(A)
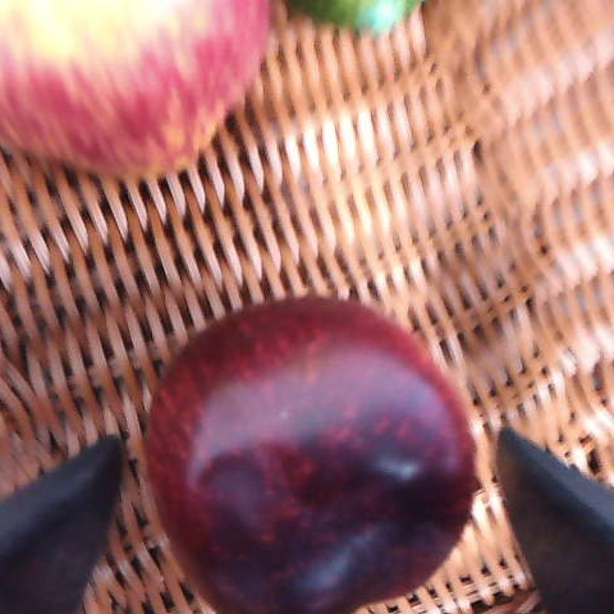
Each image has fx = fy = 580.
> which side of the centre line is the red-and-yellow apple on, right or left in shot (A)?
Left
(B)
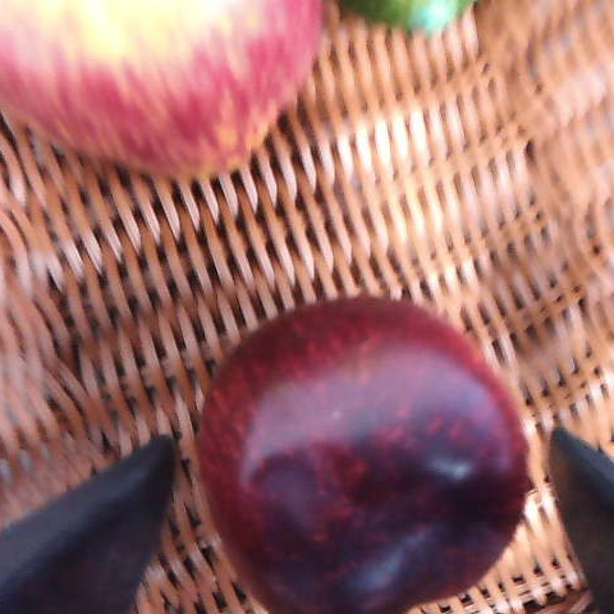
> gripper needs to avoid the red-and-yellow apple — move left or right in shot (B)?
Right
